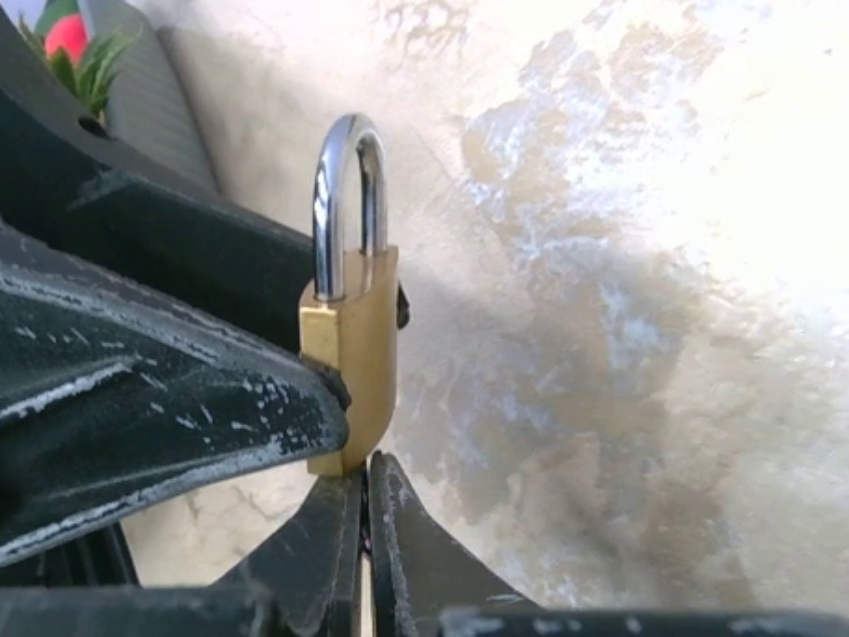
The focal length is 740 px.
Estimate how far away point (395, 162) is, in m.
0.250
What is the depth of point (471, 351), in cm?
20.6
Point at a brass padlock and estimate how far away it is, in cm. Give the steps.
Pixel: (349, 302)
Edge pixels: (349, 116), (349, 470)
Size in the image = 470 - 116 = 354 px
Physical size: about 6.0 cm
Depth = focal length * physical size / size in the image = 740 * 6.0 / 354 = 12.5 cm
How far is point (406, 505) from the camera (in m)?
0.111
